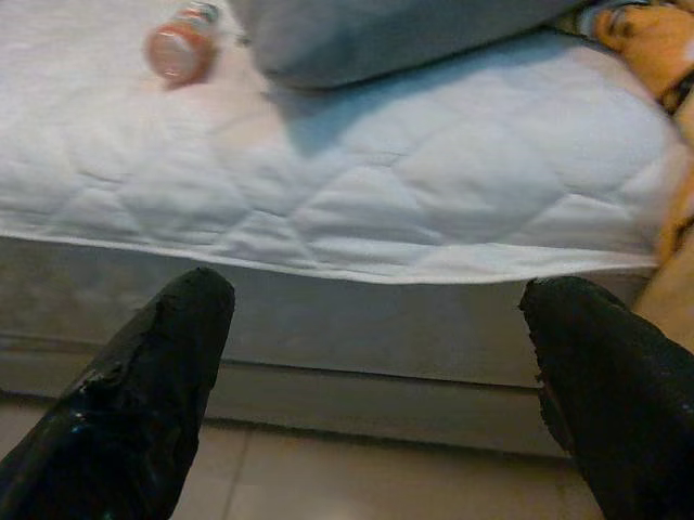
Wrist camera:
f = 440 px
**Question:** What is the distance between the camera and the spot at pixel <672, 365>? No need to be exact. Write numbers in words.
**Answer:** sixty-four millimetres

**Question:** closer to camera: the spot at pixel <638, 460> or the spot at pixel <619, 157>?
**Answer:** the spot at pixel <638, 460>

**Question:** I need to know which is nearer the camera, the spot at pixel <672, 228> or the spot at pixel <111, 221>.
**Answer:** the spot at pixel <672, 228>

